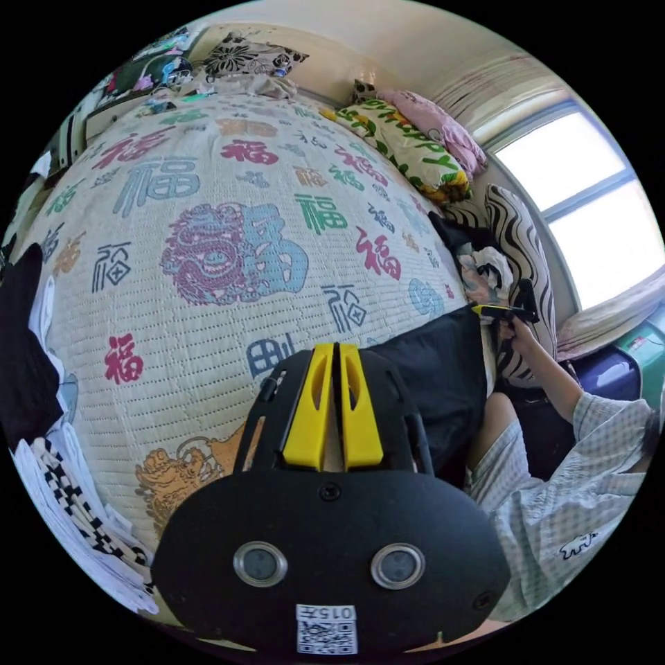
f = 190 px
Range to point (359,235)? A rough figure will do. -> Close to 34 cm.
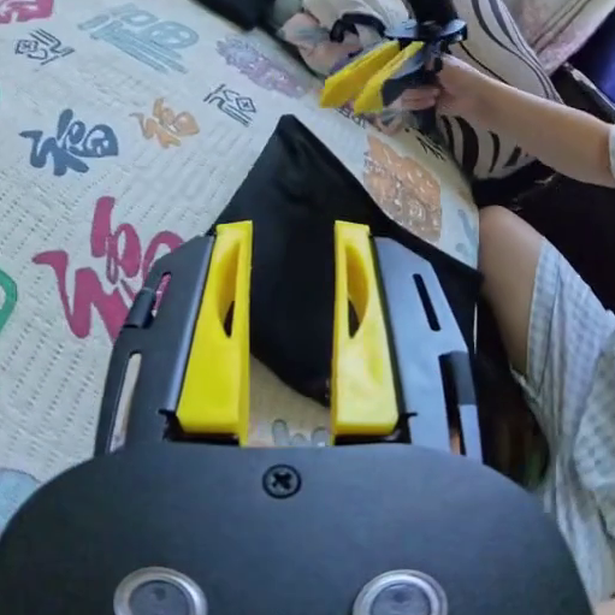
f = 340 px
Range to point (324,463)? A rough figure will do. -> Close to 6 cm.
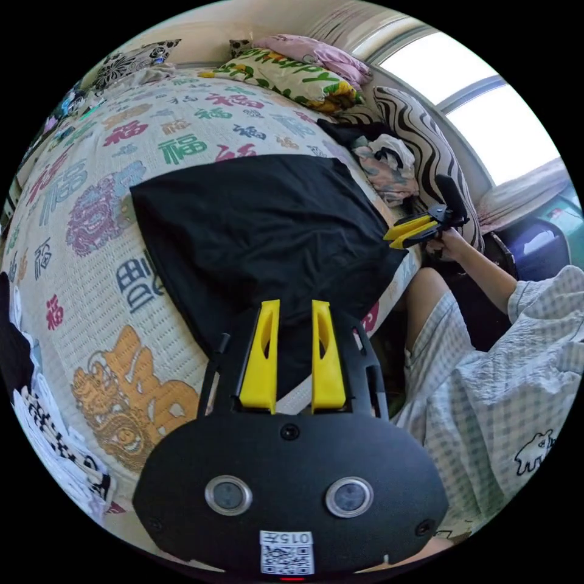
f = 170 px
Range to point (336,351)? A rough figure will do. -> Close to 8 cm.
